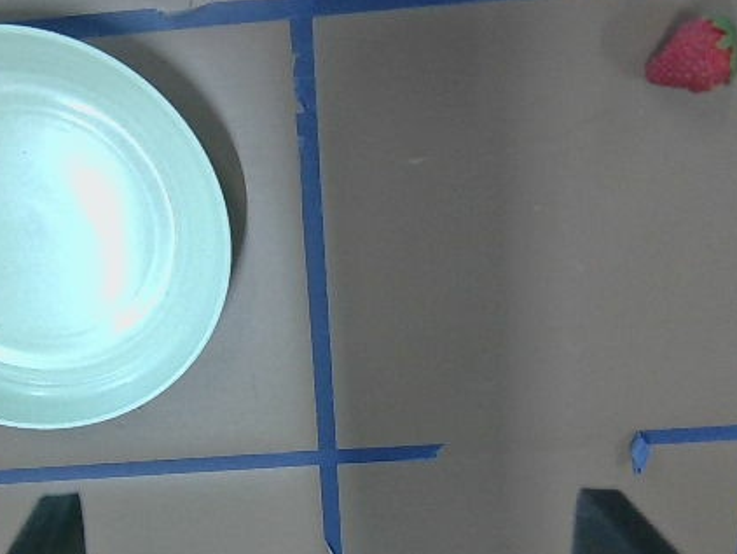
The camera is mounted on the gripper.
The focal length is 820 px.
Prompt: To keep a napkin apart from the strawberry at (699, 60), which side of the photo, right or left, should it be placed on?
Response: left

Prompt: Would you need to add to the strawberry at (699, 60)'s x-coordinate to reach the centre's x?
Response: no

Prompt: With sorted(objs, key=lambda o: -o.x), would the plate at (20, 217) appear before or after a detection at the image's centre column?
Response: after

